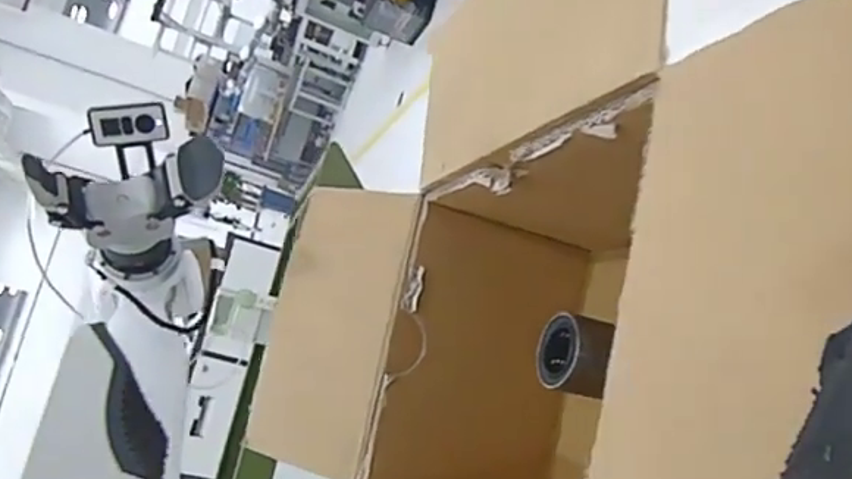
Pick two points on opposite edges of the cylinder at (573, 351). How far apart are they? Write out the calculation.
True size: about 4.9 cm
Edge pixels: (566, 393), (580, 316)
Size in the image = sqrt((580 - 566)^2 + (393 - 316)^2) = 78 px
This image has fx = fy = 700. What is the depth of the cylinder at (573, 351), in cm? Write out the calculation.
Depth = focal length * true size / size in the image = 700 * 4.9 / 78 = 44.0 cm
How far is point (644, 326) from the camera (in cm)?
23.0
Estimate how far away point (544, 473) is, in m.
0.56
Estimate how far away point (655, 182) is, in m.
0.24
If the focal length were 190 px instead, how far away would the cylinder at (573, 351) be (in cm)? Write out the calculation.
Depth = focal length * true size / size in the image = 190 * 4.9 / 78 = 11.9 cm
